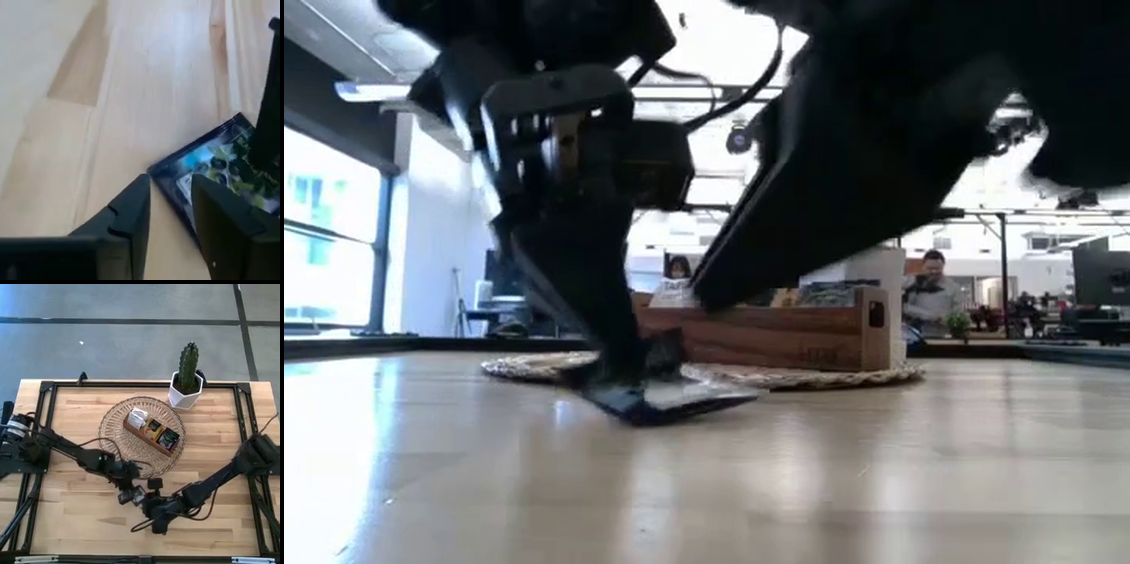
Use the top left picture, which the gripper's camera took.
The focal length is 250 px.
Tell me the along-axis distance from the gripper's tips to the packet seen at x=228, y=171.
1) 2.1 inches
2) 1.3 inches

2) 1.3 inches

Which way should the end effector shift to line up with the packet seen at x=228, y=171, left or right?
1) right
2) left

1) right

